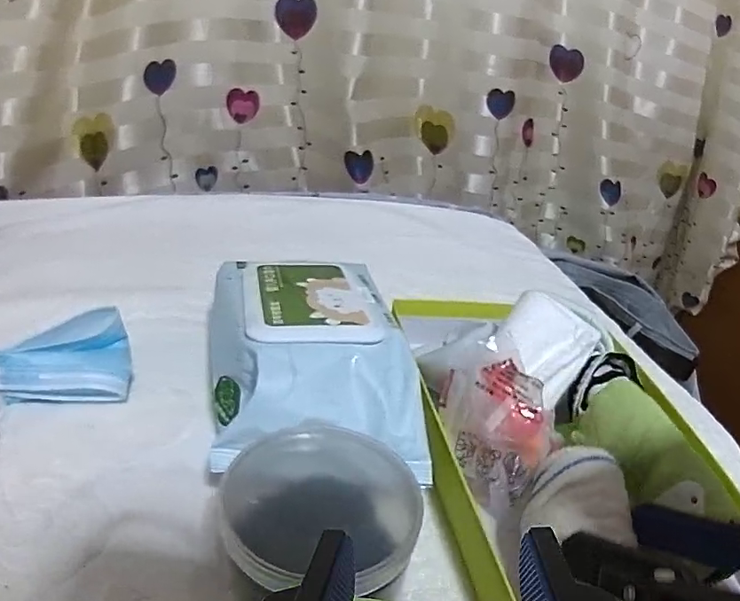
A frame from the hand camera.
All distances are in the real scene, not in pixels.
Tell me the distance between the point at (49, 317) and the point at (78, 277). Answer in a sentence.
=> The direct distance between the point at (49, 317) and the point at (78, 277) works out to 0.056 m.
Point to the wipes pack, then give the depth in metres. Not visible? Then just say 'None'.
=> (303, 350), 0.228 m
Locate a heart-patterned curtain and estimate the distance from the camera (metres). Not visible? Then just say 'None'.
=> (391, 22), 0.663 m
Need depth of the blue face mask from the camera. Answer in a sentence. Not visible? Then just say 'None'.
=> Relative to the camera, the blue face mask sits at a depth of 0.262 m.
